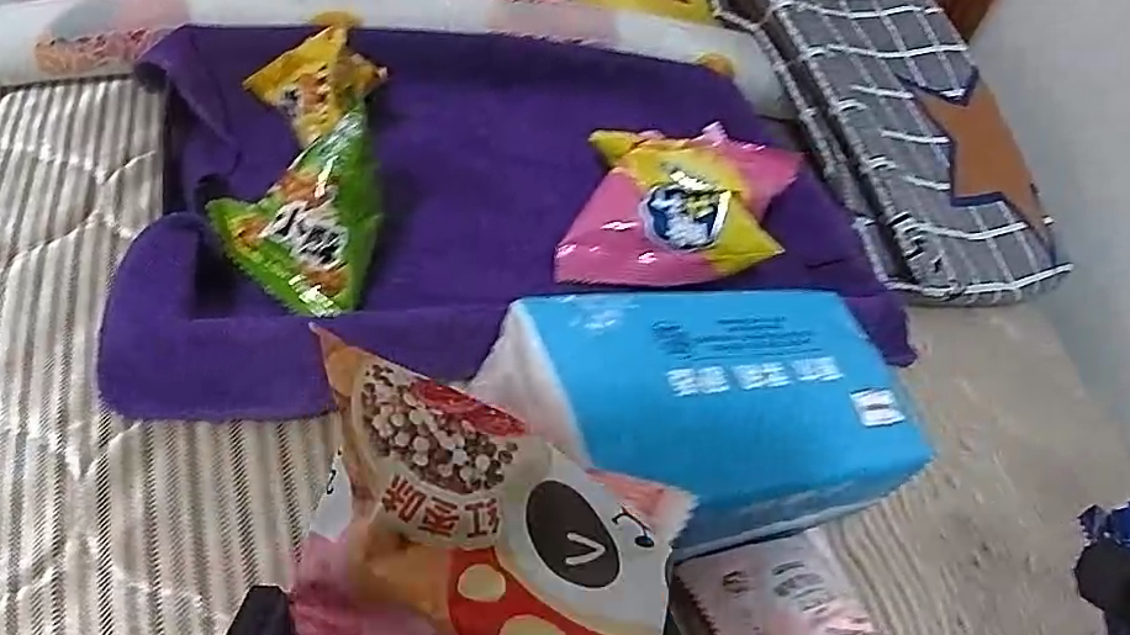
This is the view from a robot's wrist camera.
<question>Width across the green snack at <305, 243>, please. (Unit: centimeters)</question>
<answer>about 5.9 centimeters</answer>
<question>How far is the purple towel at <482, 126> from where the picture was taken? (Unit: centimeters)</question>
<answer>about 38.4 centimeters</answer>
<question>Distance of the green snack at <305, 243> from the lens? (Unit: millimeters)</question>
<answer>about 271 millimeters</answer>
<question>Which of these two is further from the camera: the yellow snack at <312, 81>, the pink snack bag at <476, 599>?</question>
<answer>the yellow snack</answer>
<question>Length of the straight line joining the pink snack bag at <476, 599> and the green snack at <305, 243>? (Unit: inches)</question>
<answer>about 8.1 inches</answer>
